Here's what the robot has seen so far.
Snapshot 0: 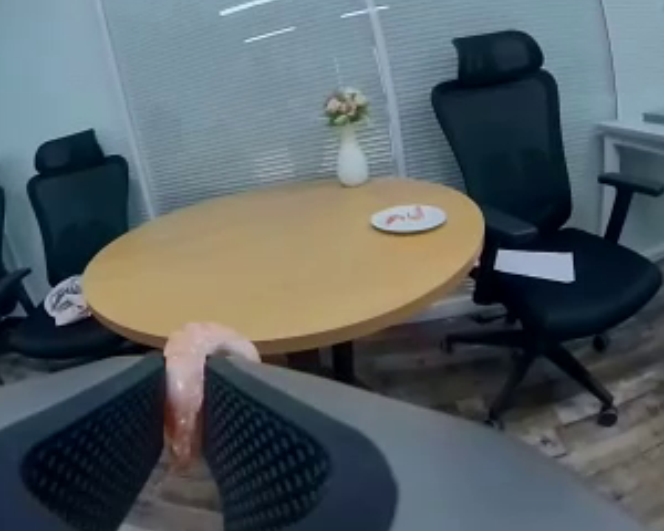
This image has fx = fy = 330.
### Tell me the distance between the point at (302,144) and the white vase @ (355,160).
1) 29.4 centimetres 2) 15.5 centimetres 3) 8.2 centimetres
1)

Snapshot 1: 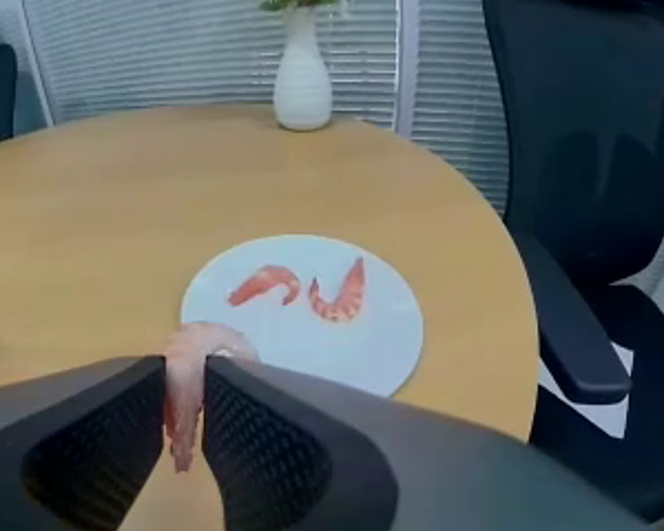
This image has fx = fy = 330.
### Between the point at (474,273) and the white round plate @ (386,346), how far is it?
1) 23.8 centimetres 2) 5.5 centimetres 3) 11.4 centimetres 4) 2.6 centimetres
3)

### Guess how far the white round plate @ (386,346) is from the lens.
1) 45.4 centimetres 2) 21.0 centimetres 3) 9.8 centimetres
2)

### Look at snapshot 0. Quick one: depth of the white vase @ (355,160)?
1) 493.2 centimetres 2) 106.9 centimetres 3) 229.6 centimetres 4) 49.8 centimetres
2)

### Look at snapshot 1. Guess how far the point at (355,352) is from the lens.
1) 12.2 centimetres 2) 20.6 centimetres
2)

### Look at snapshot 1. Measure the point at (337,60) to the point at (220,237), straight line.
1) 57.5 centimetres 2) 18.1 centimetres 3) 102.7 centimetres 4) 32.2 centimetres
1)

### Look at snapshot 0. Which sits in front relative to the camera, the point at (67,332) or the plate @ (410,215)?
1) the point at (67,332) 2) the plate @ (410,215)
2)

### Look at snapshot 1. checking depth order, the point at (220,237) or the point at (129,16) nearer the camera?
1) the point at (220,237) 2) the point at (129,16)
1)

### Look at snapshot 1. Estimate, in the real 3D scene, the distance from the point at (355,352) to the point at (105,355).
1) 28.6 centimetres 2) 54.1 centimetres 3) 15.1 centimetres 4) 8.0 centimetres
3)

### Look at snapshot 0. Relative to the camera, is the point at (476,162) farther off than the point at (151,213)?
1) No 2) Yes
1)

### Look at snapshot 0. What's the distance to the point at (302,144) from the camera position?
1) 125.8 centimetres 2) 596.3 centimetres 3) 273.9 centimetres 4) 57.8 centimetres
1)

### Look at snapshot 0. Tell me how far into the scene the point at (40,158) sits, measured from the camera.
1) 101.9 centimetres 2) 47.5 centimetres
1)

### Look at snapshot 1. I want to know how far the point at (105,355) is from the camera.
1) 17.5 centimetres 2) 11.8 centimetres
1)

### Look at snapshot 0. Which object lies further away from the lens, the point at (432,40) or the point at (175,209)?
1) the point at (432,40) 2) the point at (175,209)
2)

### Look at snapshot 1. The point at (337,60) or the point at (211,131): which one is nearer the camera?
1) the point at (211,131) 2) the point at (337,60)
1)

